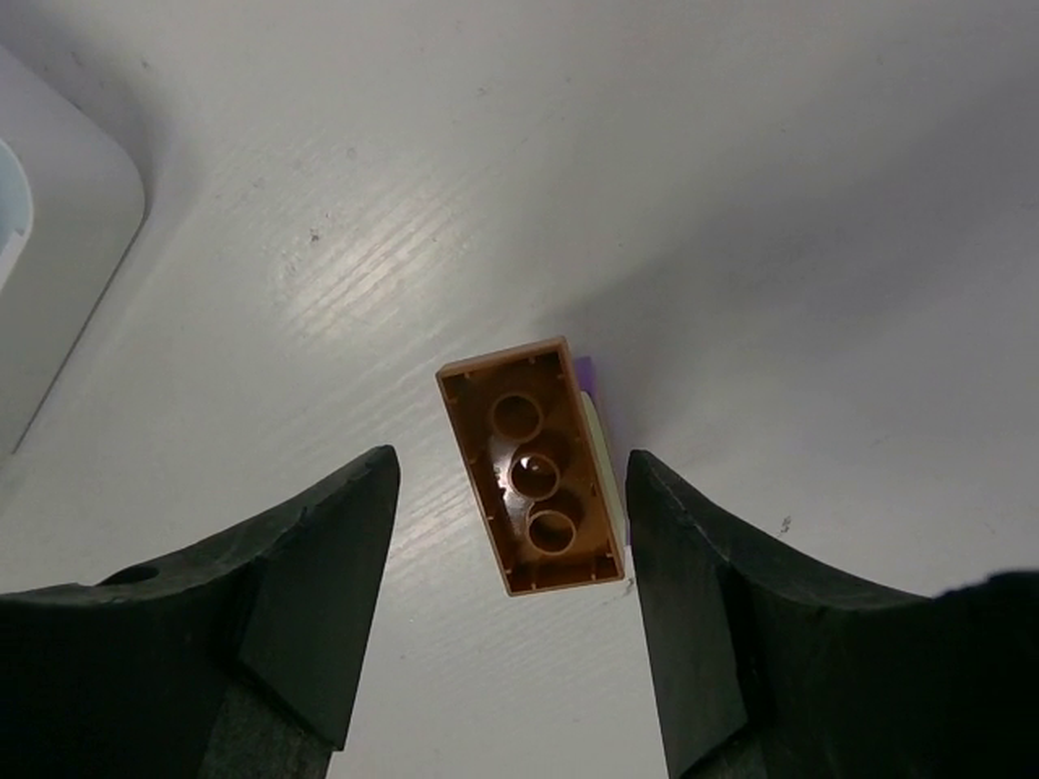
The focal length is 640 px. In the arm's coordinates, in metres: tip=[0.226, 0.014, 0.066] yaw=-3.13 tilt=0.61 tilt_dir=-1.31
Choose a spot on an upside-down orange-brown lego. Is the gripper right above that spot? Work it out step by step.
Upside-down orange-brown lego: at (533, 468)
Going straight down, the gripper lands at: (512, 459)
Error right in the picture ≈ 0.004 m
Error up in the picture ≈ -0.003 m
Picture right, in the arm's axes = (cos(yaw), sin(yaw)) = (cos(-3.13), sin(-3.13)) = (-1.000, -0.012)
Picture up, in the arm's axes = (-sin(yaw), cos(yaw)) = (0.012, -1.000)
Move = error right × picture right + error up × picture up = 0.004 × (-1.000, -0.012) + (-0.003) × (0.012, -1.000) = (-0.004, 0.003) m
Target = tip + move = (0.226, 0.014) + (-0.004, 0.003) = (0.222, 0.017) m
Length of the move = √((-0.004)² + 0.003²) = 0.005 m
Lined up (within 0.02 m)? 0.005 < 0.02, so yes
